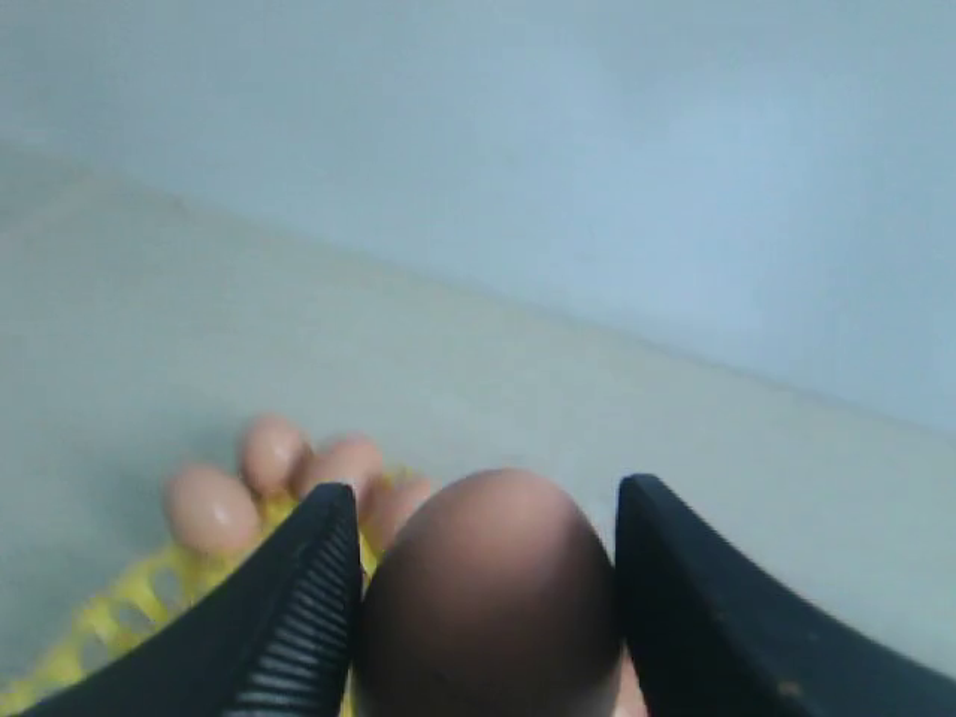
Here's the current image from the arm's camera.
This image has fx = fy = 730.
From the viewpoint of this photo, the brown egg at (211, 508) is 40.7 cm away.
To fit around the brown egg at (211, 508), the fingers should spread 4.8 cm.
